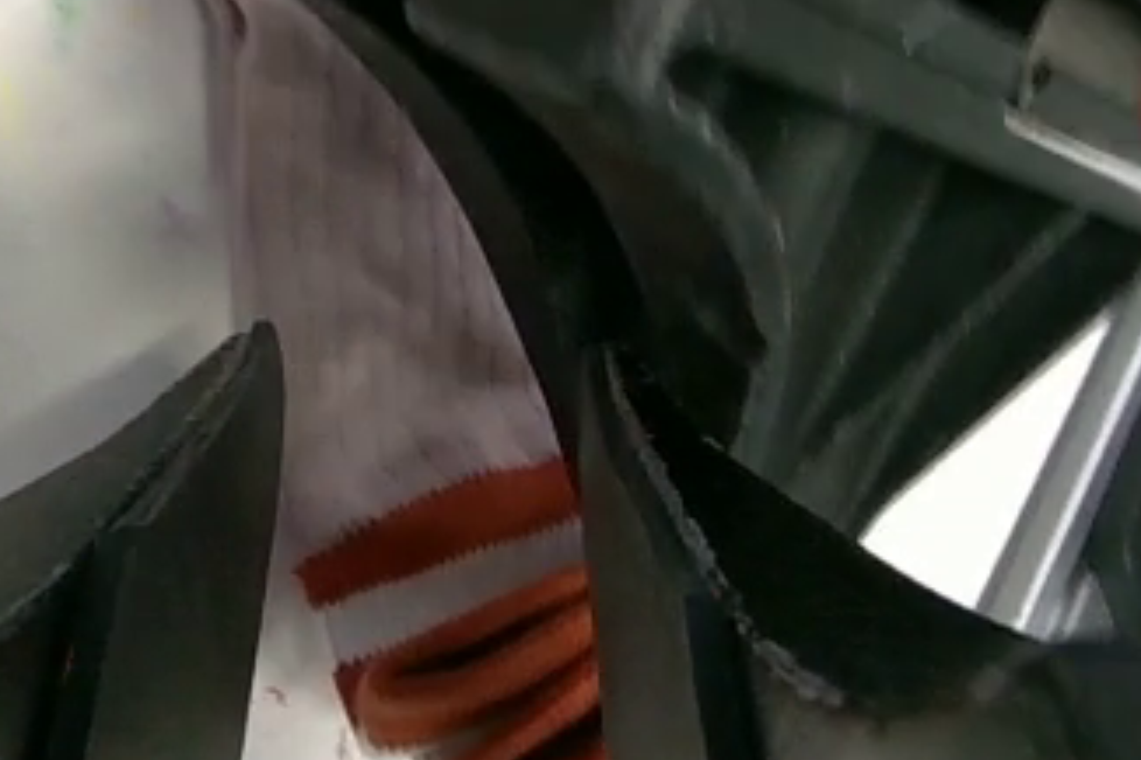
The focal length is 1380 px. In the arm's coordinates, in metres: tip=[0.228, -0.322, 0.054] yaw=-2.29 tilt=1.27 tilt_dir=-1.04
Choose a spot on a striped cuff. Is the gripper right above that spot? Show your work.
Striped cuff: pixel (460, 635)
Going straight down, the gripper lands at: (427, 367)
Error right in the image: about 0.018 m
Error up in the image: about -0.028 m
Image right, in the arm's axes = (cos(yaw), sin(yaw)) = (cos(-2.29), sin(-2.29)) = (-0.659, -0.752)
Image up, in the arm's axes = (-sin(yaw), cos(yaw)) = (0.752, -0.659)
Move = error right * image right + error up * image up = 0.018 * (-0.659, -0.752) + (-0.028) * (0.752, -0.659) = (-0.033, 0.005) m
New position = tip + move = (0.228, -0.322) + (-0.033, 0.005) = (0.195, -0.317) m
Distance to move = sqrt((-0.033)^2 + 0.005^2) = 0.033 m
Lined up (within 0.02 m)? 0.033 >= 0.02, so no
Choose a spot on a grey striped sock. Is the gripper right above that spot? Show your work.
Grey striped sock: pixel (365, 232)
Going straight down, the gripper lands at: (427, 367)
Error right in the image: about 0.021 m (measured in the arm's xy plane; from this camera angle, the point appears left of the landing spot)
Error up in the image: about 0.025 m
Image right, in the arm's axes = (cos(yaw), sin(yaw)) = (cos(-2.29), sin(-2.29)) = (-0.659, -0.752)
Image up, in the arm's axes = (-sin(yaw), cos(yaw)) = (0.752, -0.659)
Move = error right * image right + error up * image up = 0.021 * (-0.659, -0.752) + 0.025 * (0.752, -0.659) = (0.005, -0.032) m
New position = tip + move = (0.228, -0.322) + (0.005, -0.032) = (0.233, -0.354) m
Distance to move = sqrt(0.005^2 + (-0.032)^2) = 0.032 m
Lined up (within 0.02 m)? 0.032 >= 0.02, so no
